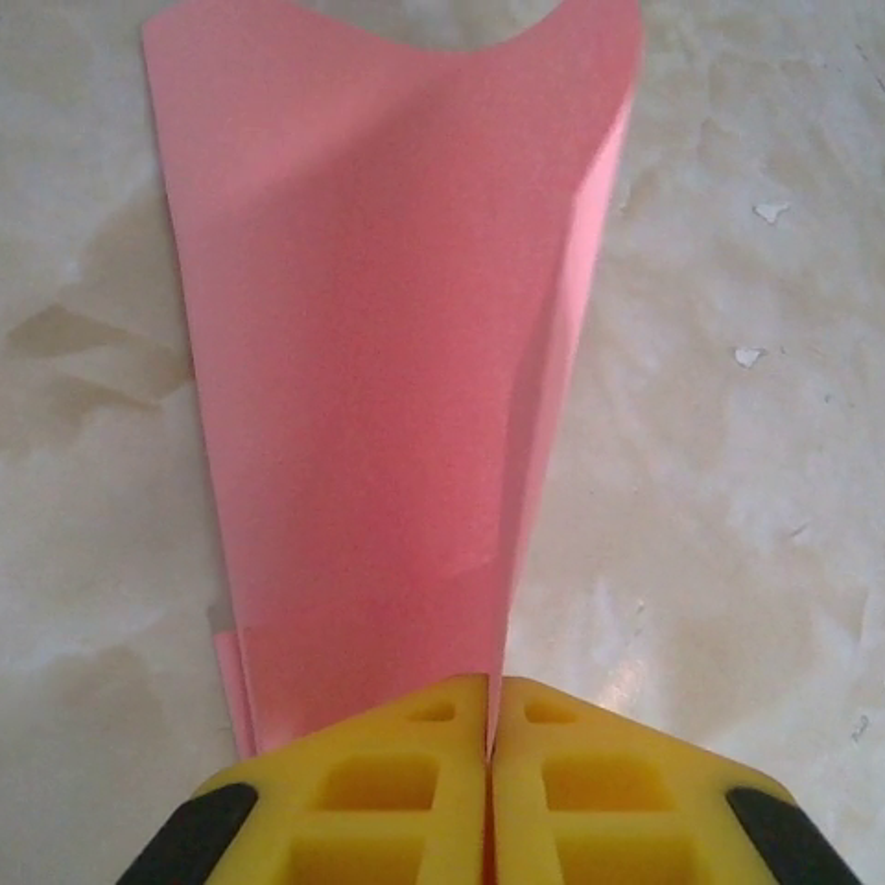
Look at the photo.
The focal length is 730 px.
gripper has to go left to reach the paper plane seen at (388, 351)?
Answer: yes
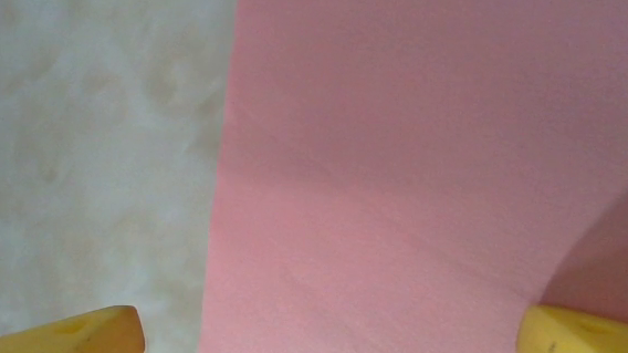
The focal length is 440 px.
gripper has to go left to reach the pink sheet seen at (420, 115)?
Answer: no
